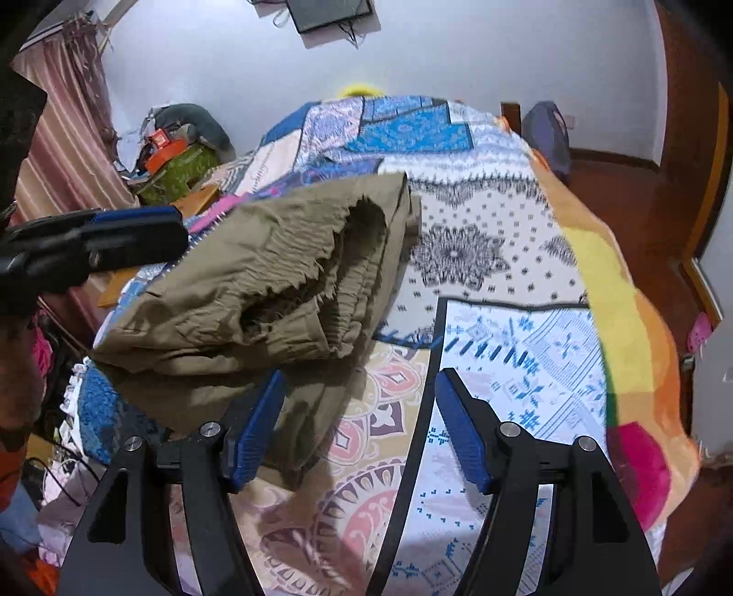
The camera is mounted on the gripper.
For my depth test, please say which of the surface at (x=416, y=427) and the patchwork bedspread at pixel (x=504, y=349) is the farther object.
For the surface at (x=416, y=427) versus the patchwork bedspread at pixel (x=504, y=349), the deeper object is the patchwork bedspread at pixel (x=504, y=349).

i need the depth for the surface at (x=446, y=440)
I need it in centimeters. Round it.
The camera is separated from the surface at (x=446, y=440) by 13 cm.

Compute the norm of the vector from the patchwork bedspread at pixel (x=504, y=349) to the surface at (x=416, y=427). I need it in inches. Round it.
The 3D distance between the patchwork bedspread at pixel (x=504, y=349) and the surface at (x=416, y=427) comes to 3 in.

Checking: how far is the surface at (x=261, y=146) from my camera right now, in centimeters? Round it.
The surface at (x=261, y=146) sits 76 cm from the camera.

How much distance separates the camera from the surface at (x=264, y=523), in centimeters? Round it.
The surface at (x=264, y=523) lies at roughly 10 cm from the camera.

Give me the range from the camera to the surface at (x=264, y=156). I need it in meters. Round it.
The surface at (x=264, y=156) appears at a camera distance of 0.69 m.

